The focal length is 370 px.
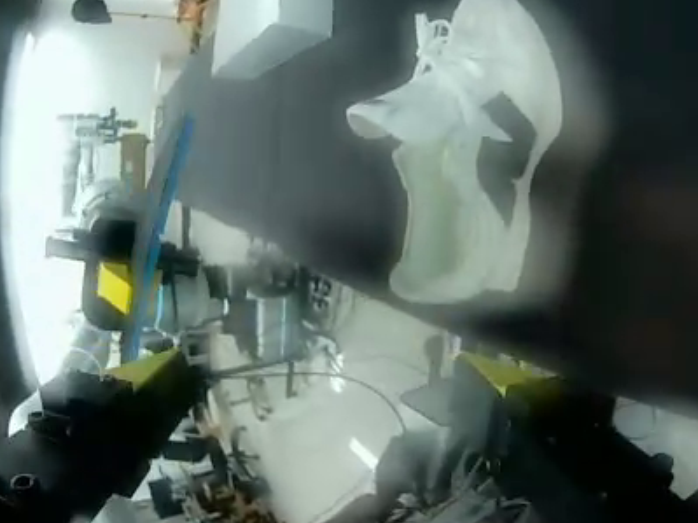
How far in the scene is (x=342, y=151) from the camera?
532mm

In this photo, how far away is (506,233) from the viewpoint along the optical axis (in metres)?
0.287

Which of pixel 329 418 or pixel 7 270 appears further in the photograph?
pixel 7 270

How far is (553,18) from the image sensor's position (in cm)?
24.3

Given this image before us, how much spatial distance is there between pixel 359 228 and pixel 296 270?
166.3cm

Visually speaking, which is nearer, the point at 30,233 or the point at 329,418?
the point at 329,418

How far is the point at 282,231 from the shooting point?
721mm

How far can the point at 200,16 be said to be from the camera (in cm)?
390.8

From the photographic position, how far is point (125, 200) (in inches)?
13.83

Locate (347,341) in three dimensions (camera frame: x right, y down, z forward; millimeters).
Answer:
(-7, 429, 1940)

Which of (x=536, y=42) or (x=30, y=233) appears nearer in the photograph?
(x=536, y=42)

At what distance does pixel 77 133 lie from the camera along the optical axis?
1.300m

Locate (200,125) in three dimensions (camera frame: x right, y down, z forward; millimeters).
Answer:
(-554, -504, 1235)

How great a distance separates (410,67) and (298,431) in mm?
2652

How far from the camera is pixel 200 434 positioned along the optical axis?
4039 millimetres

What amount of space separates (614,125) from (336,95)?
0.412 meters

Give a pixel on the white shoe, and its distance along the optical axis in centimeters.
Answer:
(476,151), 25.5 centimeters

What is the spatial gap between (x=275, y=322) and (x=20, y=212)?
3.526 meters
